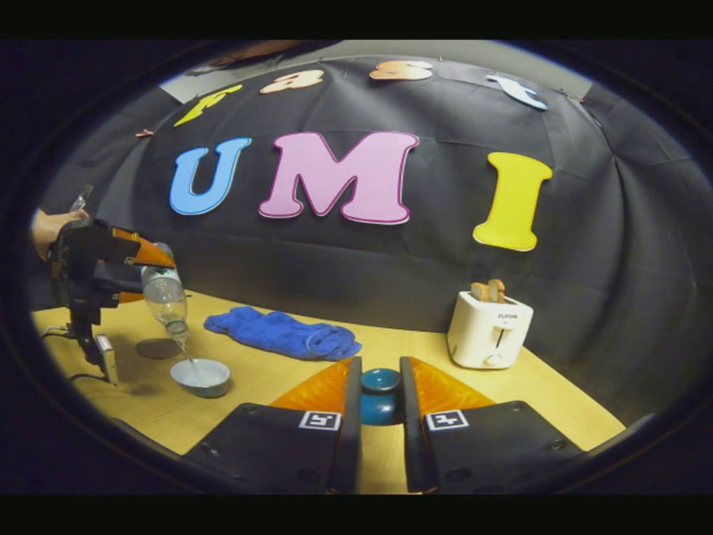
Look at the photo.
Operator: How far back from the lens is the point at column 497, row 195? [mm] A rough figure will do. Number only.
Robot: 423
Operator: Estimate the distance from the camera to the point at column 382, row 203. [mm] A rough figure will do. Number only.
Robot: 481
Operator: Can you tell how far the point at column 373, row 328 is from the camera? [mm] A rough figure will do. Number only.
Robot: 549
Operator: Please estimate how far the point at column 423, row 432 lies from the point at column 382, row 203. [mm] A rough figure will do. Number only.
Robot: 485
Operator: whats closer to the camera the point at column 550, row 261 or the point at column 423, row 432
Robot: point at column 423, row 432
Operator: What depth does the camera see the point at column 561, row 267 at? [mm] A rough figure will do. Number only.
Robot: 410
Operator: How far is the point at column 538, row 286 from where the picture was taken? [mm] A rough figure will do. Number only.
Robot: 443
